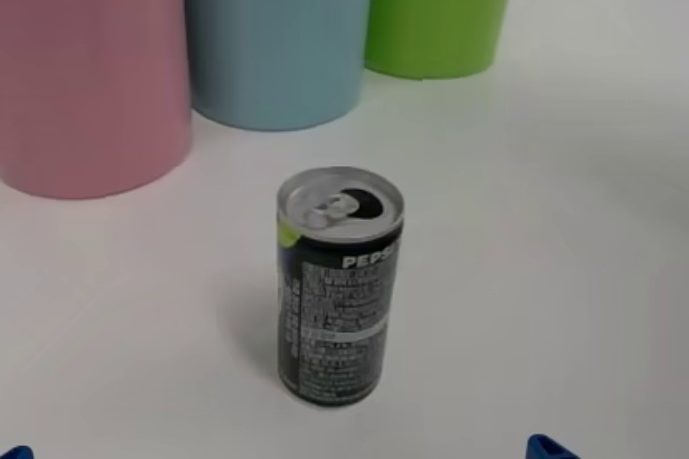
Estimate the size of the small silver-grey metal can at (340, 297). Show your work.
Actual size ≈ 11.3 cm
Opposite edges: (340, 167), (340, 406)
Apparent size = 406 - 167 = 239 px
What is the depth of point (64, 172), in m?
0.432
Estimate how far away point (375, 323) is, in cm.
28.3
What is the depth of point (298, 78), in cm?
49.0
